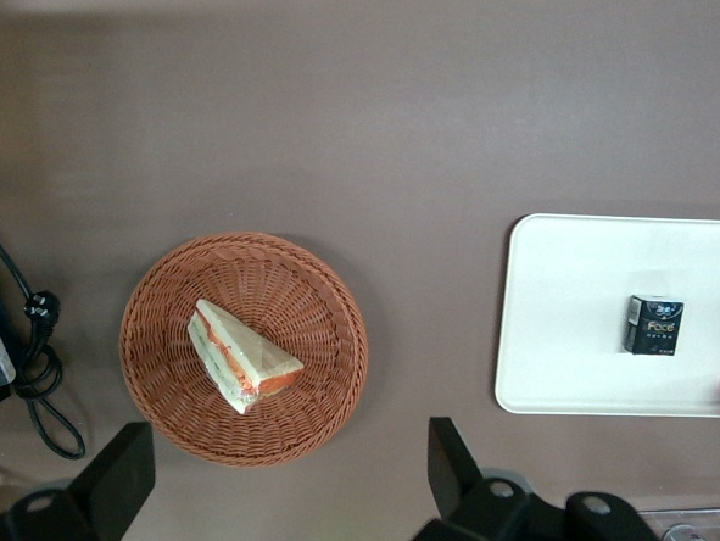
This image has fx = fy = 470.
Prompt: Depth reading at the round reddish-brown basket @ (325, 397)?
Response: 59.7 centimetres.

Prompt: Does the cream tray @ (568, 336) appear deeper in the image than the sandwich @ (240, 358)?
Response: Yep.

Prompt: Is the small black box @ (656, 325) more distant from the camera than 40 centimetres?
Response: Yep.

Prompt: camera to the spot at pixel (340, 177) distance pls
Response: 57.2 centimetres.

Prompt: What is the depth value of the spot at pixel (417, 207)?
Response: 58.2 centimetres.

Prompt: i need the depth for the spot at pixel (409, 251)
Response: 59.2 centimetres.

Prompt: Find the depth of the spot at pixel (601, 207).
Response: 58.9 centimetres.

